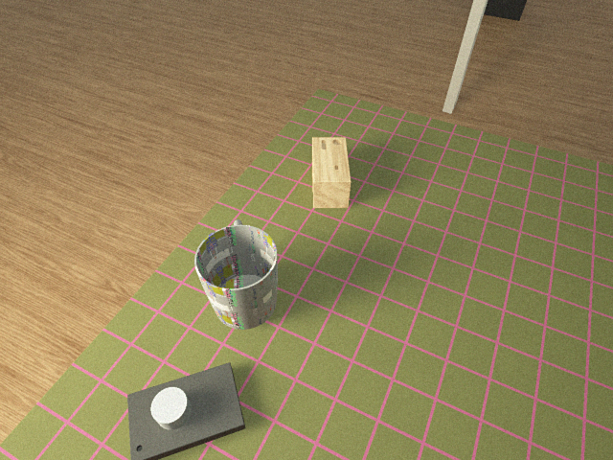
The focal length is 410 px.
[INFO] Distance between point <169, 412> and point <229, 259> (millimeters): 190 millimeters
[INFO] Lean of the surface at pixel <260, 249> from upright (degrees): 3°
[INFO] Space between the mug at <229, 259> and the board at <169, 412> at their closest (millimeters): 47 millimeters
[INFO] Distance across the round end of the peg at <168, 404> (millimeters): 35 millimeters
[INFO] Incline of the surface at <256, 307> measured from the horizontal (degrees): 86°
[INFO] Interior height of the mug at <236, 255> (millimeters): 93 millimeters
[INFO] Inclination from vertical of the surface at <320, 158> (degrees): 90°
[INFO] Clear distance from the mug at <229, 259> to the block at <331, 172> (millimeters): 131 millimeters
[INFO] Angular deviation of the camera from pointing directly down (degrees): 41°
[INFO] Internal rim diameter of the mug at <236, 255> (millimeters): 88 millimeters
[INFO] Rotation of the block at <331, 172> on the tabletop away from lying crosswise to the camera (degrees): 89°
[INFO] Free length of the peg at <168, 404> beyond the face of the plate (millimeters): 23 millimeters
